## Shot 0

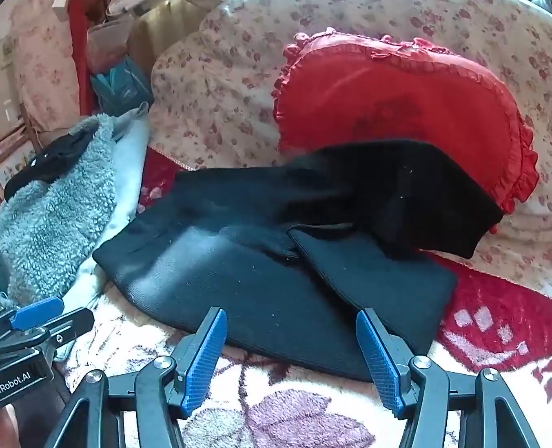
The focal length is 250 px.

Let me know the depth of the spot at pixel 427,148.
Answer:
223 millimetres
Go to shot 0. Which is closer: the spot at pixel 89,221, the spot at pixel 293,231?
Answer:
the spot at pixel 293,231
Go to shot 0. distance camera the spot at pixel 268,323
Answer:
201 millimetres
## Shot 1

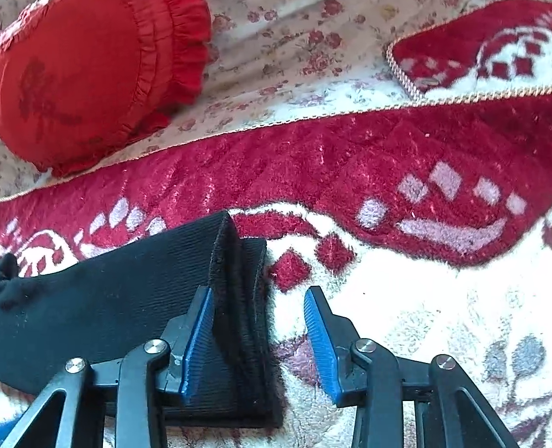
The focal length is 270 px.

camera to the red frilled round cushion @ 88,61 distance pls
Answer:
230 millimetres
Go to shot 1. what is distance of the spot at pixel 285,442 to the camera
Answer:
111 millimetres
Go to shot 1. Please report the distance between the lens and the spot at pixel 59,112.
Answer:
263 millimetres
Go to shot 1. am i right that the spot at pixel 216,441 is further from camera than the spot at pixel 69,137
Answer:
no
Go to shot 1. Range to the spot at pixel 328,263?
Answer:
153 millimetres
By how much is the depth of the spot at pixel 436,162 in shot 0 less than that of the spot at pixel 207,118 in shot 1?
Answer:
94 millimetres
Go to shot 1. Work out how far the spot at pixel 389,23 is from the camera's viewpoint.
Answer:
284 millimetres
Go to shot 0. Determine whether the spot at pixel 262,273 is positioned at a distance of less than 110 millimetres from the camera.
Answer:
no
